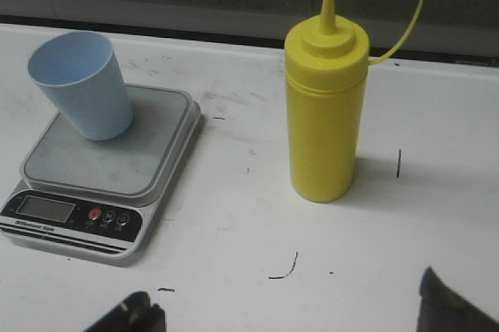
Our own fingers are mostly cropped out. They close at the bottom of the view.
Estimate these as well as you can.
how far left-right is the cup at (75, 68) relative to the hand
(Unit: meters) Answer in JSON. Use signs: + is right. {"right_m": -0.201}
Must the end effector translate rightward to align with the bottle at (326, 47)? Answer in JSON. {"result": true}
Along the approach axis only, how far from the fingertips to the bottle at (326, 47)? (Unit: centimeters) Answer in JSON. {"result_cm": 21.4}
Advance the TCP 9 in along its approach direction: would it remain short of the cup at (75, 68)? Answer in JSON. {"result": true}
